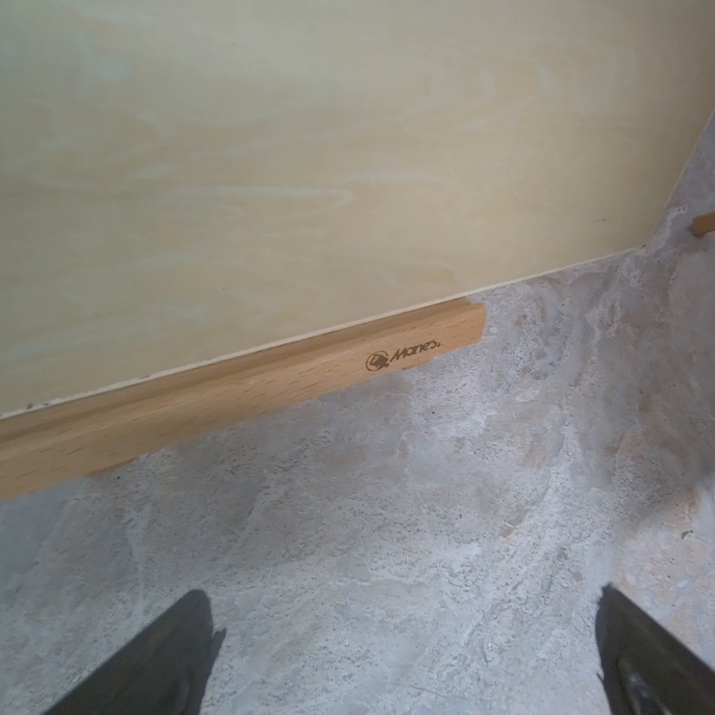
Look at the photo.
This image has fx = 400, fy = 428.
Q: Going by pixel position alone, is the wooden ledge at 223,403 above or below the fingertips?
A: above
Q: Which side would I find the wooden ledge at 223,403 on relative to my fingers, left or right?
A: left
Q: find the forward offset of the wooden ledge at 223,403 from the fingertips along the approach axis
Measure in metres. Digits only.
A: 0.065
